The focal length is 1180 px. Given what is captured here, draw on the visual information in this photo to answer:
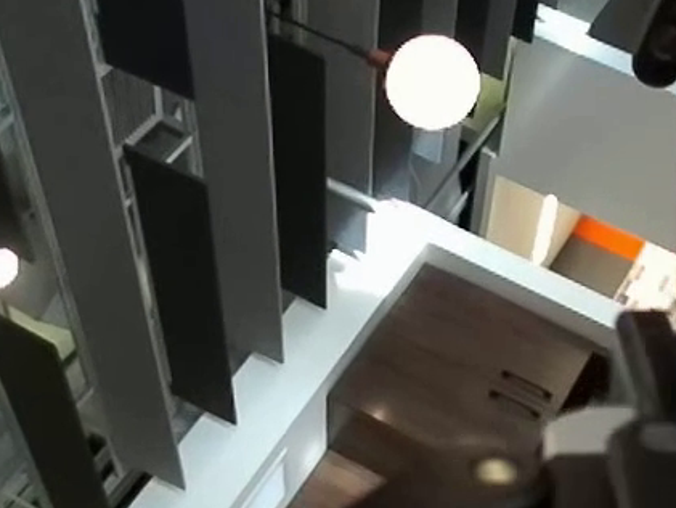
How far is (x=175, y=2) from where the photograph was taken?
7.949ft

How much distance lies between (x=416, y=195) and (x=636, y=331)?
436.1cm

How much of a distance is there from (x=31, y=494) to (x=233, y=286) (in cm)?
76.8

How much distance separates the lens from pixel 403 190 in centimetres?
434.2

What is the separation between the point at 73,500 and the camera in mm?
2992

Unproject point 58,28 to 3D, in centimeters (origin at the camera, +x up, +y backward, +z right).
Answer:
(39.8, -215.9, -48.6)

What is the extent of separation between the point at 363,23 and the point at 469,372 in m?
2.402

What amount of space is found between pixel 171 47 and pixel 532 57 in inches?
82.64

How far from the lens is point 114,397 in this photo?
120.83 inches

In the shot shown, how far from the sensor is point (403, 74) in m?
2.937

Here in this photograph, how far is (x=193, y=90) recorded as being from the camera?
263.0 centimetres

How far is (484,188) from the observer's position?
488.5 cm

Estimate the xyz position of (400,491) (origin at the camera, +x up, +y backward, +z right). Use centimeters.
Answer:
(-2.3, -11.6, 0.6)

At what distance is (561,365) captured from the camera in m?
5.148

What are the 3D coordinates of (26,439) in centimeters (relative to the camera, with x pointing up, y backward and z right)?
(-43.0, -281.7, -71.0)

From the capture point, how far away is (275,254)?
3.088 m

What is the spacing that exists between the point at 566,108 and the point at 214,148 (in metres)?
1.971
